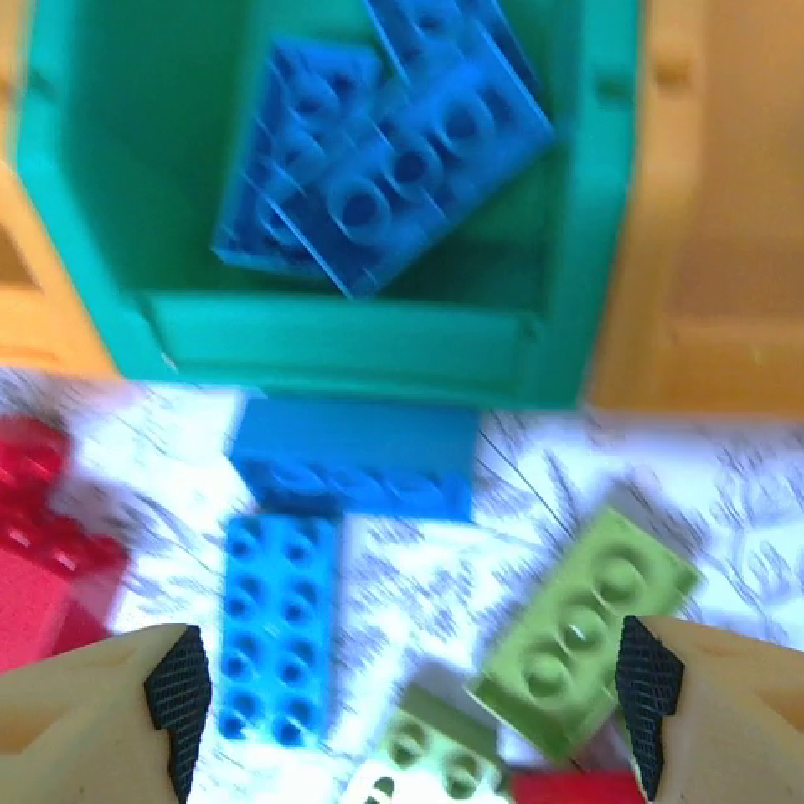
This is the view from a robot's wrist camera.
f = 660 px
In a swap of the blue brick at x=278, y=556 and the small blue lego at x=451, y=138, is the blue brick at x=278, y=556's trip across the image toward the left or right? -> Right.
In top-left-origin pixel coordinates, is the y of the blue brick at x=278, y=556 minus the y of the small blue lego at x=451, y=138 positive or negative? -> Positive.
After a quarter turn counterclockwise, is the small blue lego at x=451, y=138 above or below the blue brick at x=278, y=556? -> Above.
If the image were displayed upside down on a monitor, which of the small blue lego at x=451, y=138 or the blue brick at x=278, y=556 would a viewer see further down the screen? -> The small blue lego.
